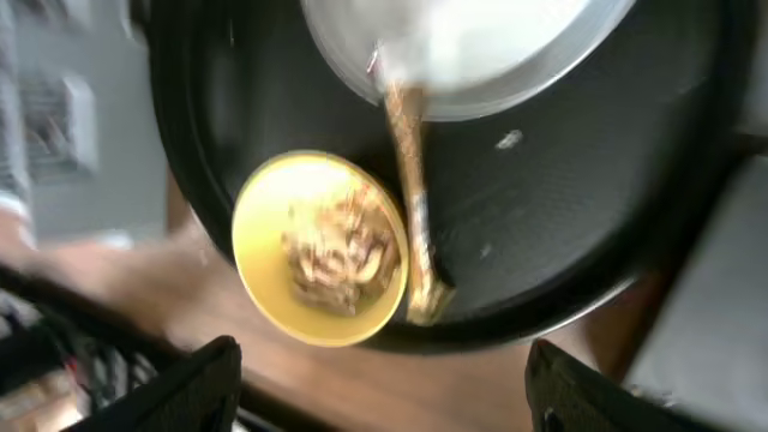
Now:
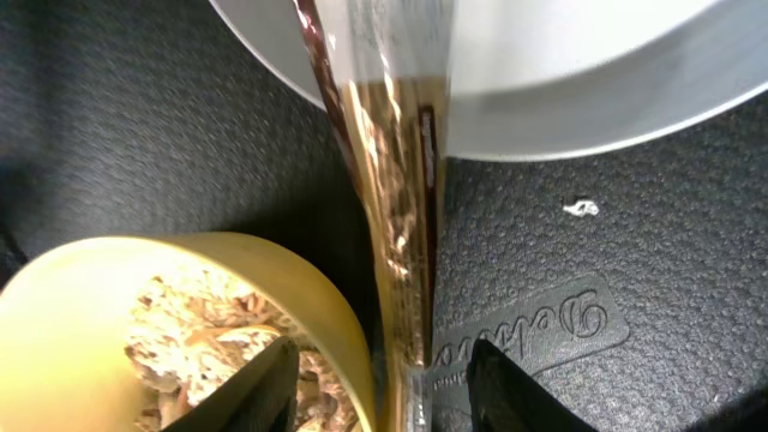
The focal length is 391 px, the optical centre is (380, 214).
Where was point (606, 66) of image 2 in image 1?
[513, 67]
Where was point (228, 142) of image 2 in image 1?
[335, 120]
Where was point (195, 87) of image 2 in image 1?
[318, 93]
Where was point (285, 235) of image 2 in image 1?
[363, 167]
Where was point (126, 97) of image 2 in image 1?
[284, 102]
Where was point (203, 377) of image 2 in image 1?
[324, 240]
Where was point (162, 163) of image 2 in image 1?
[301, 134]
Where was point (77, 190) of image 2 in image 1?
[256, 152]
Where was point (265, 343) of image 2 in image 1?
[355, 217]
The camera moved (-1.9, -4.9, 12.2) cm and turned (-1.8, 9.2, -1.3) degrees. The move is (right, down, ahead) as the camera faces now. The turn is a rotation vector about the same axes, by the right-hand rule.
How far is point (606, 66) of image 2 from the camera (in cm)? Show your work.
Match in image 1: (513, 67)
Lens distortion: small
Corrected for the turn = (513, 67) rotated by (1.8, -9.2, 1.3) degrees = (450, 61)
Parallax in x = 450 - 606 = -156 px
Pixels from centre = 450 - 380 = 70 px
Depth = (focal length * move right - pixels from centre * move ahead) / parallax = (391 * (-1.9) - 70 * 12.2) / (-156) = (-742.9 - 854) / (-156) = -1596.9 / (-156) = 10.2 cm
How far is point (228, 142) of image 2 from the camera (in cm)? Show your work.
Match in image 1: (335, 120)
Lens distortion: small
Corrected for the turn = (335, 120) rotated by (1.8, -9.2, 1.3) degrees = (271, 102)
Parallax in x = 271 - 228 = 43 px
Pixels from centre = 271 - 380 = -109 px
Depth = (focal length * move right - pixels from centre * move ahead) / parallax = (391 * (-1.9) - (-109) * 12.2) / 43 = (-742.9 - (-1329.8)) / 43 = 586.9 / 43 = 13.6 cm
